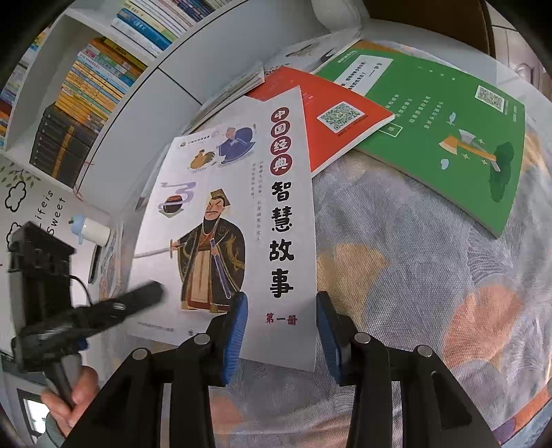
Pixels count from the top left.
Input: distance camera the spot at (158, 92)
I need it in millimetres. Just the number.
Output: 361
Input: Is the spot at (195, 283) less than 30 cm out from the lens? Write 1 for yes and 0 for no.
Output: 1
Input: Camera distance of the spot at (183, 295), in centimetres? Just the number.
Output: 16.4
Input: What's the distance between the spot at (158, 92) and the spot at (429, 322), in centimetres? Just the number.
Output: 61.9
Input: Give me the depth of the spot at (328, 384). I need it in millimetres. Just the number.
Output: 103
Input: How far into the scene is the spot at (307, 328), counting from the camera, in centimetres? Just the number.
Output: 12.0
